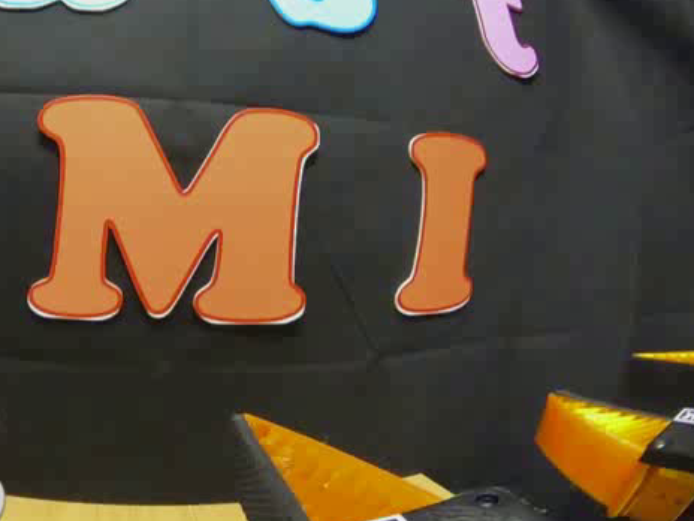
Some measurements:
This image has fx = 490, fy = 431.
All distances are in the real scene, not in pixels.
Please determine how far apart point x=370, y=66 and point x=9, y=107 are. 53.7 cm
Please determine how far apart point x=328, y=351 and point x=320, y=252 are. 16.4 cm
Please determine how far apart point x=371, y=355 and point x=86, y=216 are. 48.1 cm
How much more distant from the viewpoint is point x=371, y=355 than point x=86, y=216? 23.4 cm
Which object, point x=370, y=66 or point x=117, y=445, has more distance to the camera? point x=370, y=66
